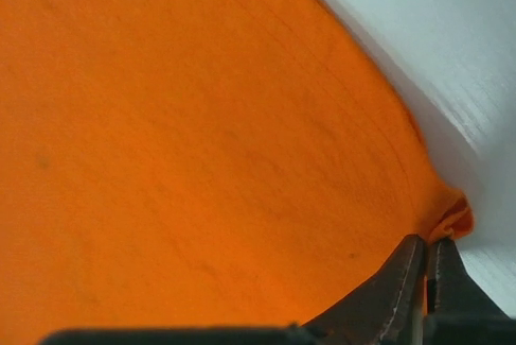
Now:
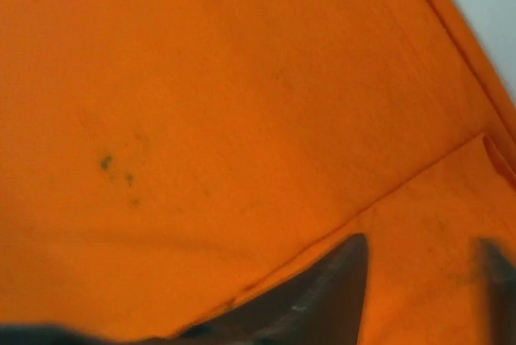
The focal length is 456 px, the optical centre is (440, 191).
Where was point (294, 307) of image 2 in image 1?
on the gripper
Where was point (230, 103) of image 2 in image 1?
out of view
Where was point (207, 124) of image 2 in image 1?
out of view
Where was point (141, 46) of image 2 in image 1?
out of view
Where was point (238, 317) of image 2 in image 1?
on the gripper
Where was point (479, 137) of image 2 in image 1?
out of view
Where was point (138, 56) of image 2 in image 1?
out of view
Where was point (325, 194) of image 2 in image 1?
out of view
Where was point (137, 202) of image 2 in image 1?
out of view
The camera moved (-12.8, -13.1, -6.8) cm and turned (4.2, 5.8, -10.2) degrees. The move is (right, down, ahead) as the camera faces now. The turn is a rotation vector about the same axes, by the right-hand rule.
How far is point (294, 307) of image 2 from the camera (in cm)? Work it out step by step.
In image 1: it moves with the camera, so can't triangulate
Estimated depth ~ 8.7 cm
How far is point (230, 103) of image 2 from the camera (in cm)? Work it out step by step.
In image 1: out of view, so can't triangulate
Estimated depth ~ 22.5 cm
